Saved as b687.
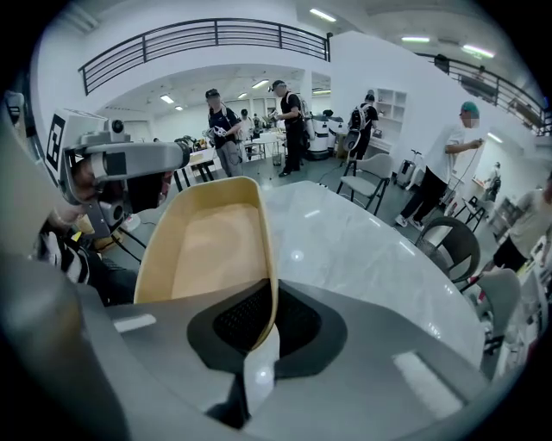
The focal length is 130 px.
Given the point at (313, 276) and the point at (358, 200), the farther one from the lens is the point at (358, 200).
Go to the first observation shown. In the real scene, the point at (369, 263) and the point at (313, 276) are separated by 18.2cm, point to point.
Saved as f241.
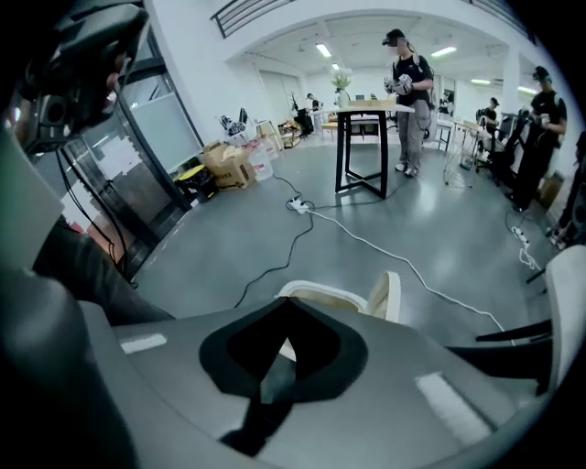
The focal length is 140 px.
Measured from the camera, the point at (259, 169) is 185.4cm away.
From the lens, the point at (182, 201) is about 185.5cm away.
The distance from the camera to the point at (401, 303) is 55.0cm.
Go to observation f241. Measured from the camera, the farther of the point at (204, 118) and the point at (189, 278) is the point at (204, 118).
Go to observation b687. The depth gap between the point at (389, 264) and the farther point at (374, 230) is 10.5cm.
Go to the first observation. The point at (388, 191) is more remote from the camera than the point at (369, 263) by 159.4cm.
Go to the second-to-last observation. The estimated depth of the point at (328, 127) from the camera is 259.9cm.
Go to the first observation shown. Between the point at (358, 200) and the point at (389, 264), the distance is 170.2cm.
